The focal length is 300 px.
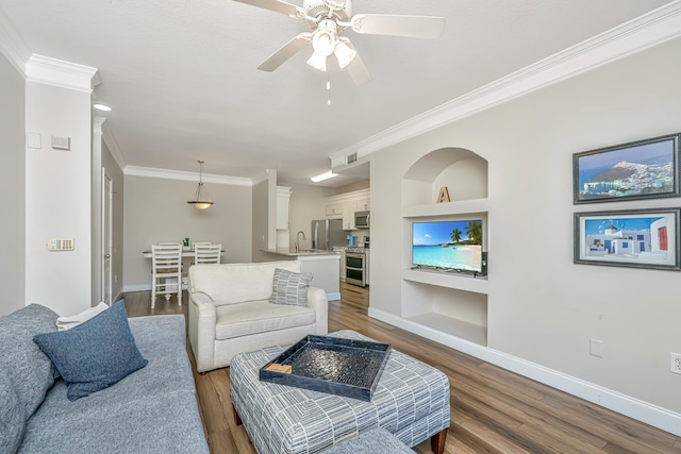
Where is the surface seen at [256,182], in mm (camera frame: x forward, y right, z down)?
(7102, -1980, -1059)

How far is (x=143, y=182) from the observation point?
625 cm

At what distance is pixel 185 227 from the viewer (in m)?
6.68

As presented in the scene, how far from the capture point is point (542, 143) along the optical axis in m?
2.52

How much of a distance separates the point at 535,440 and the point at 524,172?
200cm

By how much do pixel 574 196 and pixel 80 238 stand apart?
4.03m

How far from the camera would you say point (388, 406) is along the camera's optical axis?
57.1 inches

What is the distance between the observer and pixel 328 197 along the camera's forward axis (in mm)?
8430

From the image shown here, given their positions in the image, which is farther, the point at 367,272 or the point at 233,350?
the point at 367,272

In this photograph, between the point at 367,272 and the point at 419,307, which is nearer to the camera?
the point at 419,307

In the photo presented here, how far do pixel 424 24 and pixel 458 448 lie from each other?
7.62 ft

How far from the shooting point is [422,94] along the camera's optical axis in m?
2.96

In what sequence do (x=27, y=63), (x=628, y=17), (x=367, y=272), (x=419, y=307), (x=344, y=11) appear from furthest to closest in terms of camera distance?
1. (x=367, y=272)
2. (x=419, y=307)
3. (x=27, y=63)
4. (x=628, y=17)
5. (x=344, y=11)

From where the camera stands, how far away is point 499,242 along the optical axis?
282 centimetres

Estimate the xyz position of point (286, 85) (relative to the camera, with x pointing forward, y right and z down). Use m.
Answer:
(2.79, -0.50, -1.32)

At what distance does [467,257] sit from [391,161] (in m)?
1.61

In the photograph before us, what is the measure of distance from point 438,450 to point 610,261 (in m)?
1.75

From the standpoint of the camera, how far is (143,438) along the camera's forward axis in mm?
1111

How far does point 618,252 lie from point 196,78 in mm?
3586

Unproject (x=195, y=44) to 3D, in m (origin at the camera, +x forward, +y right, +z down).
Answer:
(2.18, -1.06, -1.33)

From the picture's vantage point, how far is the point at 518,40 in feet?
7.05

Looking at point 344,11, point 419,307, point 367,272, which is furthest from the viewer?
point 367,272
